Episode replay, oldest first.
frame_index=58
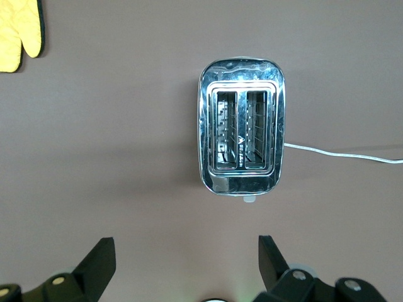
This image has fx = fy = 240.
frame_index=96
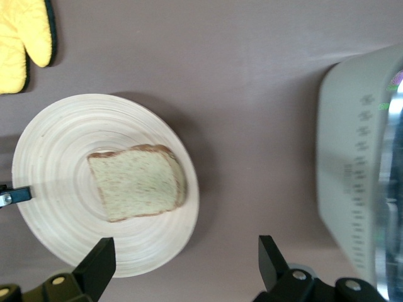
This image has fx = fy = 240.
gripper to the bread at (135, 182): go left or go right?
Left
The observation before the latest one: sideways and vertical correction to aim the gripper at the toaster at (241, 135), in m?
0.082 m right, then 0.057 m up
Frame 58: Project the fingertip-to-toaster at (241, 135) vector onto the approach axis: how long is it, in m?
Approximately 0.281 m
